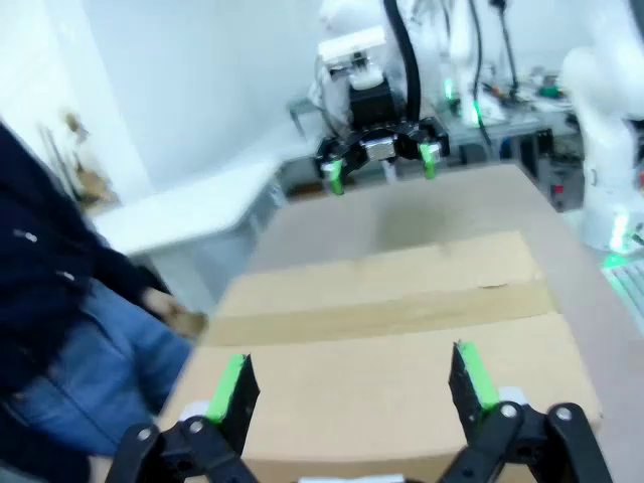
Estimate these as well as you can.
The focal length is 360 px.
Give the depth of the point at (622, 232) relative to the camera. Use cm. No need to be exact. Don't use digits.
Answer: Fifty centimetres.
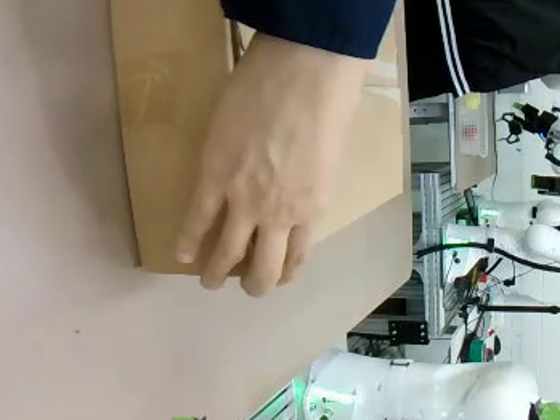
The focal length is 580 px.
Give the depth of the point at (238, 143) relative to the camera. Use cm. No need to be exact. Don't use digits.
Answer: Thirty-three centimetres.
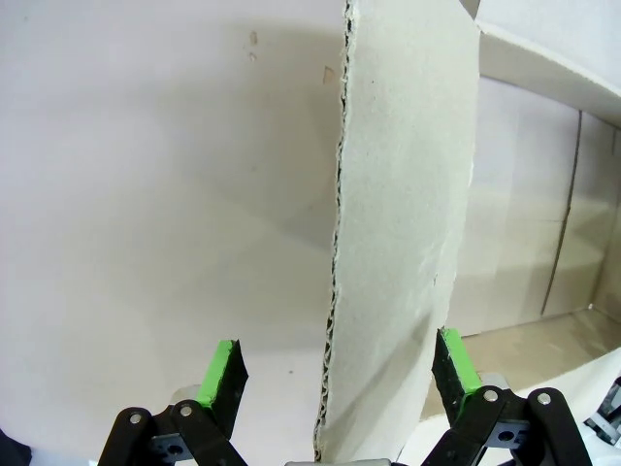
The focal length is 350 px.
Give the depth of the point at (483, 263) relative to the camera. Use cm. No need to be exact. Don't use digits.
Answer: Twenty-nine centimetres.
